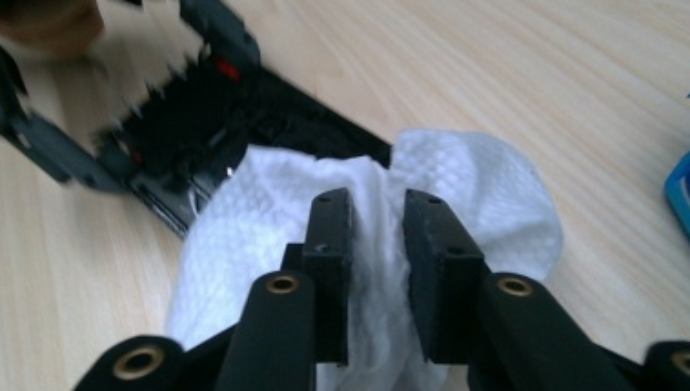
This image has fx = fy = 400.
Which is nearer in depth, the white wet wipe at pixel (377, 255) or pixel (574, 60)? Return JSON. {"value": "white wet wipe at pixel (377, 255)"}
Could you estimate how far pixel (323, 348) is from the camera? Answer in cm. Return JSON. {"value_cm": 7.1}
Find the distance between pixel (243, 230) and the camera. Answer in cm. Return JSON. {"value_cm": 9.6}
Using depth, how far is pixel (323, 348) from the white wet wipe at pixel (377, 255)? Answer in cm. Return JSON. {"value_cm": 2.4}
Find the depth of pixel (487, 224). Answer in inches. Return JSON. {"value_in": 3.8}
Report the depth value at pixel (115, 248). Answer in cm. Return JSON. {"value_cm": 15.6}
